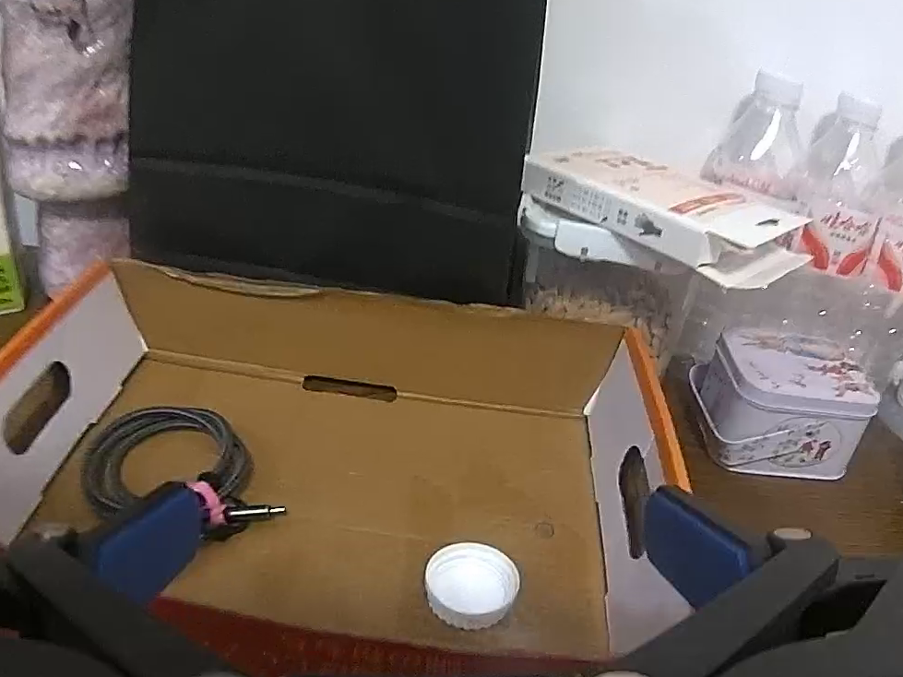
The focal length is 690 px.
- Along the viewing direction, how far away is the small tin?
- About 0.365m
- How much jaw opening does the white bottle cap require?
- About 0.042m
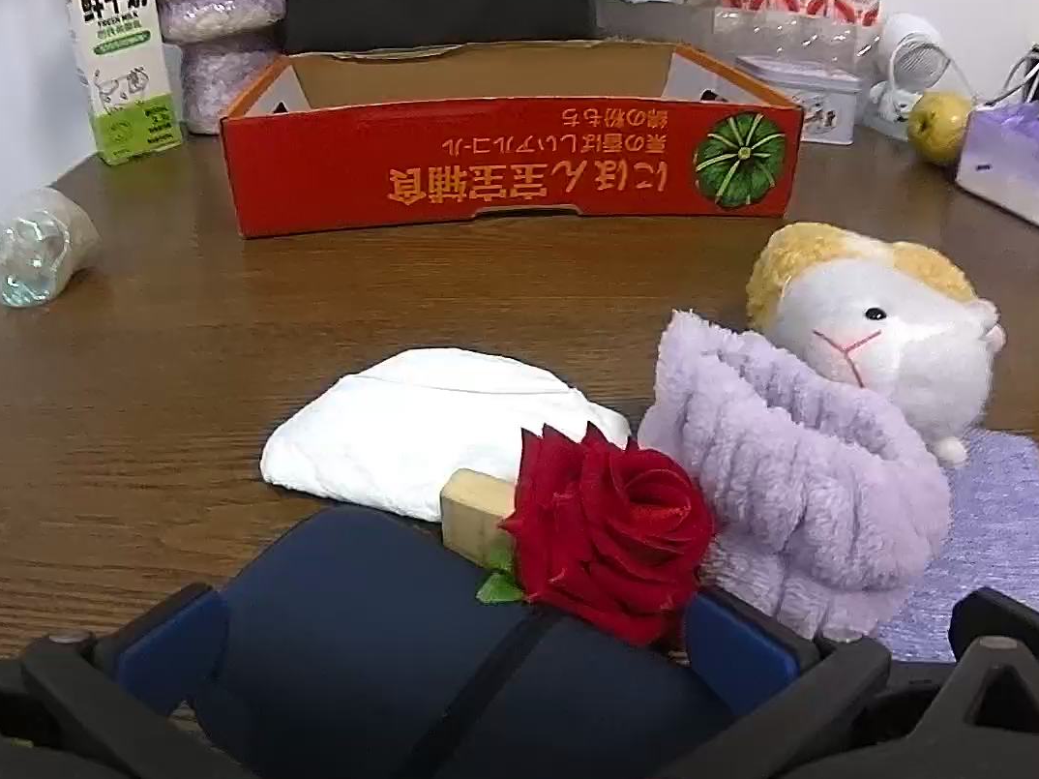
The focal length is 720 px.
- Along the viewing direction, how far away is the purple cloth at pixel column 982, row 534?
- About 0.185m
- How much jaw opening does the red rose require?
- About 0.047m
